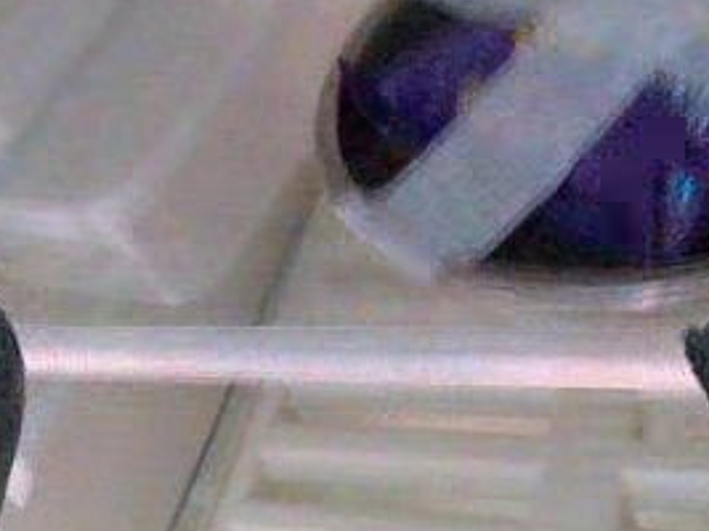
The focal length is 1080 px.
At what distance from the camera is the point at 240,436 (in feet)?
1.401

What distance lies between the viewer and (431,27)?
0.261 metres

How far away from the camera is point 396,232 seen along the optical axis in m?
0.219

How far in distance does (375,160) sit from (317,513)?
0.602 feet

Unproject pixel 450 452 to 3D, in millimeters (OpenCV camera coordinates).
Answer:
(34, 67, 382)

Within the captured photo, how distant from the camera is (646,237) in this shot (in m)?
0.200

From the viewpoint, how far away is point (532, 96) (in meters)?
0.228

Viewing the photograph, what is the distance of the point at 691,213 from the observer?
0.652ft

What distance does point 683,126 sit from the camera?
0.677ft

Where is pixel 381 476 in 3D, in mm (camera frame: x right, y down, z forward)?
(9, 77, 388)

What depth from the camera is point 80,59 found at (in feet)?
1.095

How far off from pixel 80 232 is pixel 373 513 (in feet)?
0.555

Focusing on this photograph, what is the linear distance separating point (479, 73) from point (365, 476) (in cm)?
19.5

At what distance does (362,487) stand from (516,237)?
198 mm

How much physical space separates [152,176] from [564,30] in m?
0.106

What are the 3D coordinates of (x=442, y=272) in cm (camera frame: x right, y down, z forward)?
(1.7, 0.1, 20.9)

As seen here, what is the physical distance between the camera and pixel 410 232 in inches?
8.59
